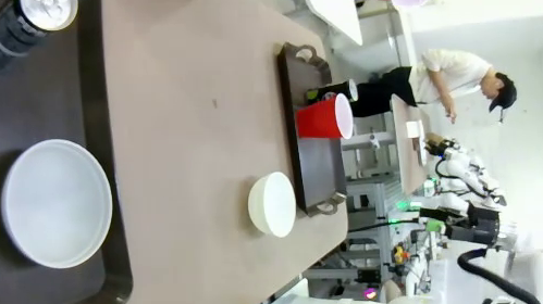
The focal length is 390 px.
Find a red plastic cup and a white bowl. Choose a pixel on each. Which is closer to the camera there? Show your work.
Red plastic cup: pixel (326, 119), depth ≈ 80.2 cm
White bowl: pixel (56, 193), depth ≈ 36.1 cm
Depths: 36.1 < 80.2
Answer: white bowl
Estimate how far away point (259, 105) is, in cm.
75.3
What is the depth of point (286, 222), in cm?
75.9
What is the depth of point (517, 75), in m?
4.261
